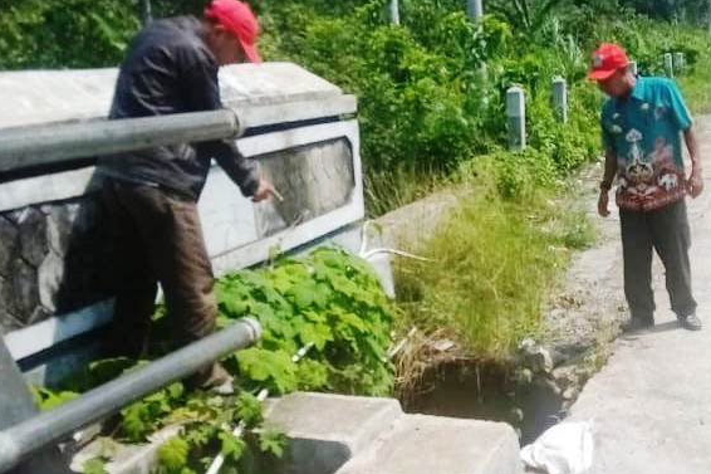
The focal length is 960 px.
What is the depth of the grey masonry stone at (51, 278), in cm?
328.5
